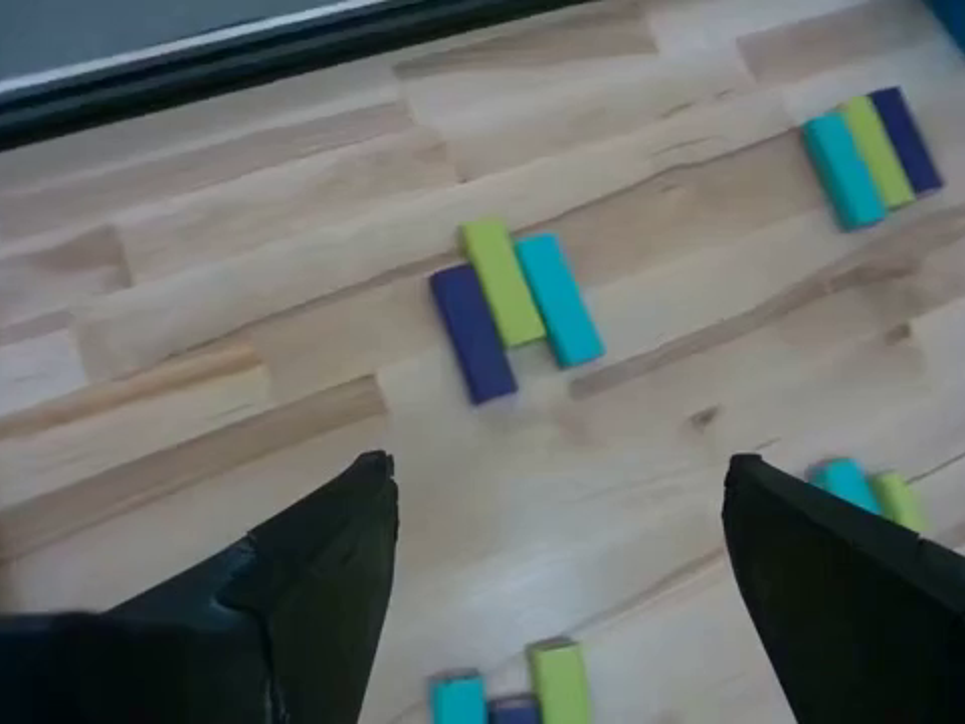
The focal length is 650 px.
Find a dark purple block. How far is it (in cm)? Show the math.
Location: (455, 284)
Edge pixels: (448, 268), (496, 396)
Size in the image = sqrt((496 - 448)^2 + (396 - 268)^2) = 137 px
Actual size ≈ 7.5 cm
Depth = focal length * actual size / size in the image = 650 * 7.5 / 137 = 35.6 cm
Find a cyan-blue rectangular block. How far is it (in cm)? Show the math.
Location: (545, 268)
Edge pixels: (534, 235), (584, 363)
Size in the image = sqrt((584 - 534)^2 + (363 - 235)^2) = 137 px
Actual size ≈ 7.7 cm
Depth = focal length * actual size / size in the image = 650 * 7.7 / 137 = 36.5 cm
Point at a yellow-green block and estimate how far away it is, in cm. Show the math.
Location: (487, 242)
Edge pixels: (477, 219), (526, 341)
Size in the image = sqrt((526 - 477)^2 + (341 - 219)^2) = 131 px
Actual size ≈ 7.4 cm
Depth = focal length * actual size / size in the image = 650 * 7.4 / 131 = 36.7 cm
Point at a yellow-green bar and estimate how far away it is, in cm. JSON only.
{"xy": [897, 499], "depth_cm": 35.5}
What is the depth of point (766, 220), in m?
0.409
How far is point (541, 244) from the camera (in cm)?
36.8
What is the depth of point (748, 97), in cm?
42.9
